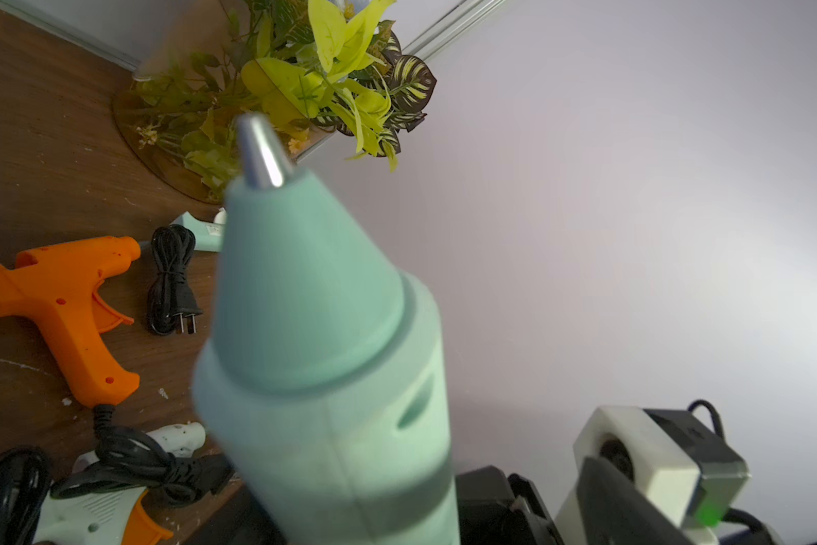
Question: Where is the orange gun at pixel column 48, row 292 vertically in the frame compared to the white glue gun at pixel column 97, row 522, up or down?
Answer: Up

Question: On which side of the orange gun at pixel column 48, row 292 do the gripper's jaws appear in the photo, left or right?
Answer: Right

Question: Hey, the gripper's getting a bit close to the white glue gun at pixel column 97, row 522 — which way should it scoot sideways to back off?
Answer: Right

